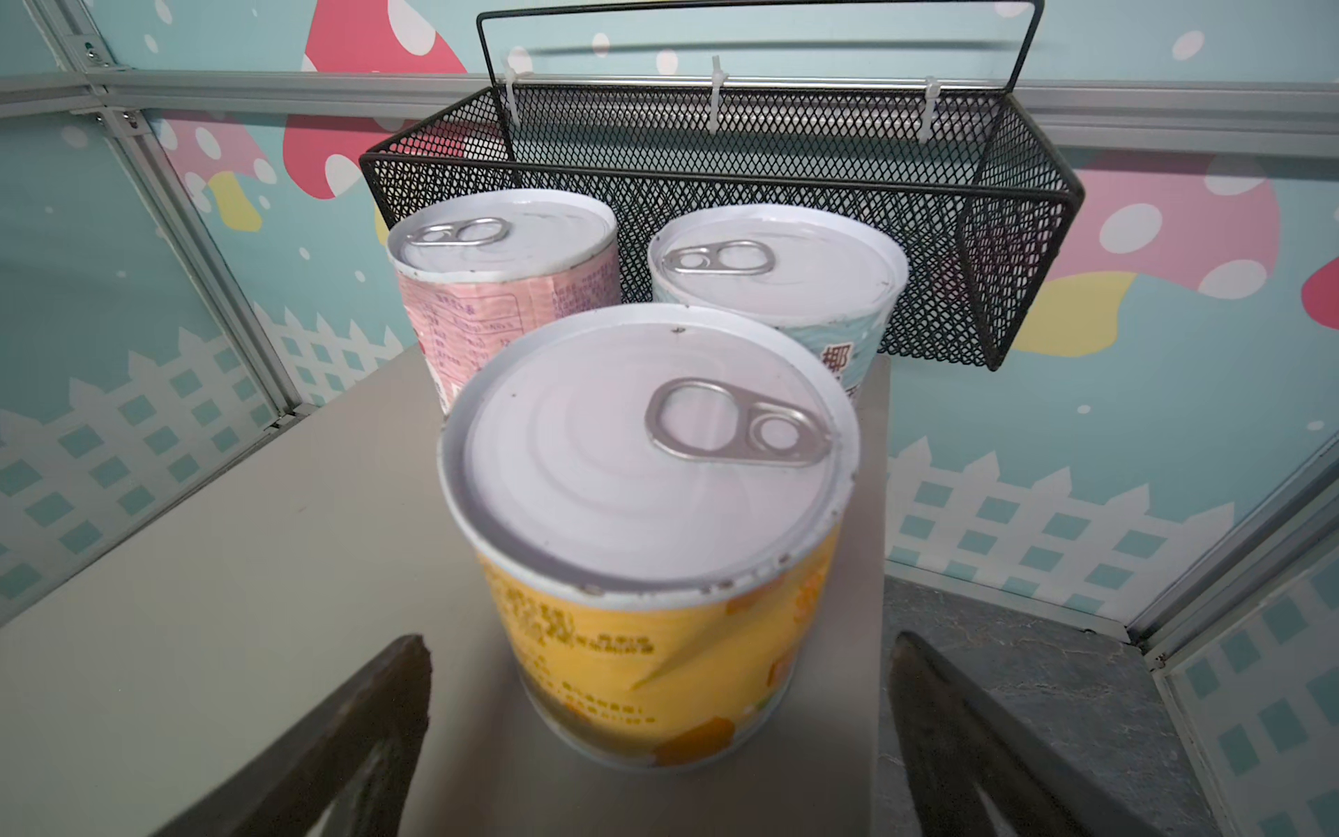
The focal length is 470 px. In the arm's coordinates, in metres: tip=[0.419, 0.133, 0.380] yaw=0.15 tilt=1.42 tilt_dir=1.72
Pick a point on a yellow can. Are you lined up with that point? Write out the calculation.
Yellow can: at (653, 536)
Where the gripper would land if lowered straight down: (653, 667)
Gap right in the image ≈ 0.000 m
Gap up in the image ≈ -0.002 m
Image right, in the arm's axes = (cos(yaw), sin(yaw)) = (cos(0.15), sin(0.15)) = (0.989, 0.149)
Image up, in the arm's axes = (-sin(yaw), cos(yaw)) = (-0.149, 0.989)
Move = gap right · image right + gap up · image up = 0.000 · (0.989, 0.149) + (-0.002) · (-0.149, 0.989) = (0.000, -0.002) m
New position = tip + move = (0.419, 0.133) + (0.000, -0.002) = (0.419, 0.131) m
Length of the move = √(0.000² + (-0.002)²) = 0.002 m
Lined up (within 0.02 m)? 0.002 < 0.02, so yes
